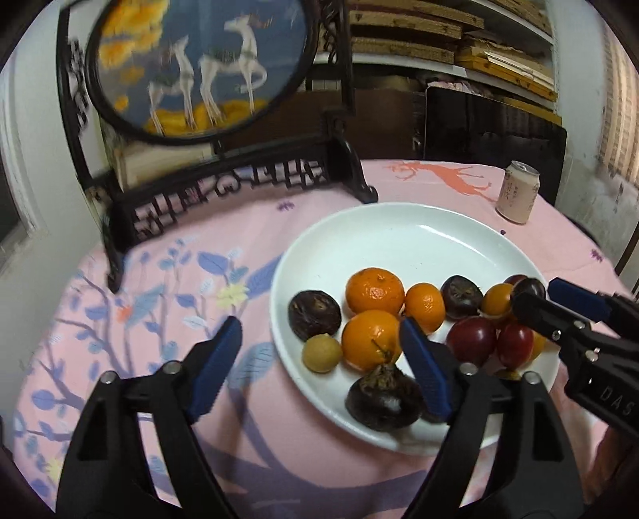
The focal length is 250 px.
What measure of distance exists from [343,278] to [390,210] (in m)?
0.103

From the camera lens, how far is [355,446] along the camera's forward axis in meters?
0.115

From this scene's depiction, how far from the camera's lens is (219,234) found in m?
0.295

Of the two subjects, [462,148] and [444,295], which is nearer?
[444,295]

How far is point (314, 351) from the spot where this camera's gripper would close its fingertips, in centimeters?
2.3

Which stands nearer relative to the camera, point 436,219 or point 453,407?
point 453,407

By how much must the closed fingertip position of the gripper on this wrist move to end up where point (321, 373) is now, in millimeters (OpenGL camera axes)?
(1, -41, -11)

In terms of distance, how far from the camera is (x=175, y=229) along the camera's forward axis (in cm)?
30.9

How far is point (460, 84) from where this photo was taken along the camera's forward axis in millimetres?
800

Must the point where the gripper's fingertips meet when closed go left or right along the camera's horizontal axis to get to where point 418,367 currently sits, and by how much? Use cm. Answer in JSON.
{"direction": "right", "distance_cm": 4.1}

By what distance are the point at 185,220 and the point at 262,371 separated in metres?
0.267

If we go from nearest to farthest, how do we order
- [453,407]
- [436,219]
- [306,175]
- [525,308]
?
[453,407], [525,308], [436,219], [306,175]

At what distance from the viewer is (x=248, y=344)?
0.175 metres

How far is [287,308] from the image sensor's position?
16.7 centimetres

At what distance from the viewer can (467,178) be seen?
42.5cm

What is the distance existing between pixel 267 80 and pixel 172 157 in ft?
2.971

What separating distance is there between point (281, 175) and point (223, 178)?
0.085 m

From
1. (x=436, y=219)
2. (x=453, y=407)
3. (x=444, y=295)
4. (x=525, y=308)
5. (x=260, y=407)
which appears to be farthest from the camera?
(x=436, y=219)

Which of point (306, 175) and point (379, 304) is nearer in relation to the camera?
point (379, 304)

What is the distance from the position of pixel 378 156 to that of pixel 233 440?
1077 mm

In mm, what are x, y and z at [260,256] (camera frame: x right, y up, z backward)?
(-63, -4, -258)

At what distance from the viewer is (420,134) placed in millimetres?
921

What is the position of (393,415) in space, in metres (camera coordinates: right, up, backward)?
(0.037, -0.081, -0.100)

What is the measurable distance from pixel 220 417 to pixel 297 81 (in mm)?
373

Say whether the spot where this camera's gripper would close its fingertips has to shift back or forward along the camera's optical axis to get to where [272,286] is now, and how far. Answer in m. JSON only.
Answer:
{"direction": "forward", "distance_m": 0.047}

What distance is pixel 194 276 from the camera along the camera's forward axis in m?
0.237

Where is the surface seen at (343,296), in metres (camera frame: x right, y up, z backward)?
(0.021, -0.037, -0.206)
